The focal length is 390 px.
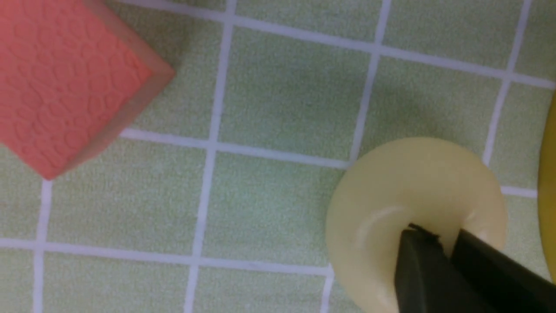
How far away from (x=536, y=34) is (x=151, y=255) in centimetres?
15.2

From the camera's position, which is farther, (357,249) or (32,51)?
(357,249)

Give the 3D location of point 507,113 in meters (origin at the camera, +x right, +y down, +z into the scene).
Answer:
(0.081, -0.017, 0.141)

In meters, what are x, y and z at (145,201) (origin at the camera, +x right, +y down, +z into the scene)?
(-0.044, 0.013, 0.128)

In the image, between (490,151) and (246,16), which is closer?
(246,16)

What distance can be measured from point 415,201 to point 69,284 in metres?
0.113

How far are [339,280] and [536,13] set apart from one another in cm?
11.3

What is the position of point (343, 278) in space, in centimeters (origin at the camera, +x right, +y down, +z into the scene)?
(1.9, 3.5, 12.0)

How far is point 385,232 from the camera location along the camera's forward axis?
0.111 meters

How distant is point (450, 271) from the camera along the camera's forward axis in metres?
0.094

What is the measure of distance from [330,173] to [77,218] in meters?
0.084

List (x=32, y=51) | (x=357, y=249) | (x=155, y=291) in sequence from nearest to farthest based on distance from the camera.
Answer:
(x=32, y=51)
(x=357, y=249)
(x=155, y=291)

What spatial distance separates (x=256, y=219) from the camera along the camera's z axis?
135mm

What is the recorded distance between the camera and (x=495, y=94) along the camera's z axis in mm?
139

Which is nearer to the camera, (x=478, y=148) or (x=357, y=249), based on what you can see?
(x=357, y=249)

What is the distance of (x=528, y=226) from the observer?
0.496 feet

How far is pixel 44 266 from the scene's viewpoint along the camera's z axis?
12.7 cm

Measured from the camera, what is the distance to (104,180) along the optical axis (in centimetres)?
12.5

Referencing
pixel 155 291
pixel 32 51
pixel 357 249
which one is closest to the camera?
pixel 32 51

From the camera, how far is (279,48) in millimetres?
125

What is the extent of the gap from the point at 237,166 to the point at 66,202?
0.180 ft

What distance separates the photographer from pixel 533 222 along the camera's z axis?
5.95 inches

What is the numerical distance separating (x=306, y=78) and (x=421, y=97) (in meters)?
0.041
